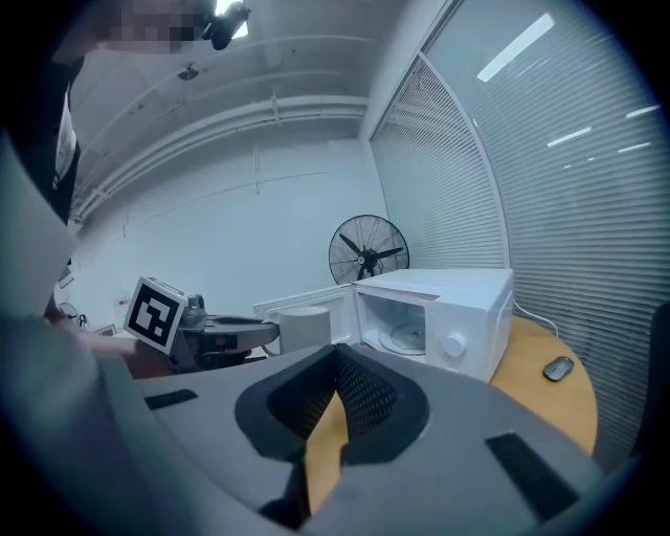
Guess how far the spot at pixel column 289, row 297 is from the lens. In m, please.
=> I'd say 0.512 m.
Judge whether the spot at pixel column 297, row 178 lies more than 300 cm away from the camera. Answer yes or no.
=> No.
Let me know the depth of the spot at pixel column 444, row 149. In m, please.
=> It's about 0.712 m away.
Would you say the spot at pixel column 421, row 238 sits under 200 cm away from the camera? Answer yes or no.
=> Yes.
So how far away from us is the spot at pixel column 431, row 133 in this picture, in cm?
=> Estimated at 74.8 cm.
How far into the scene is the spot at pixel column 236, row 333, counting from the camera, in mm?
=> It's 170 mm away.
